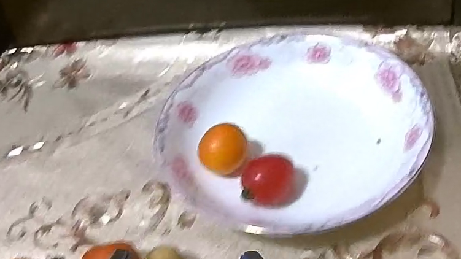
<question>Pushing the white floral bowl at (344, 74) leftward: does that bring it nearer the image centre?</question>
<answer>yes</answer>
<question>To slide the white floral bowl at (344, 74) toward the centre of the photo, which side of it should you push on, left or right?</question>
<answer>right</answer>
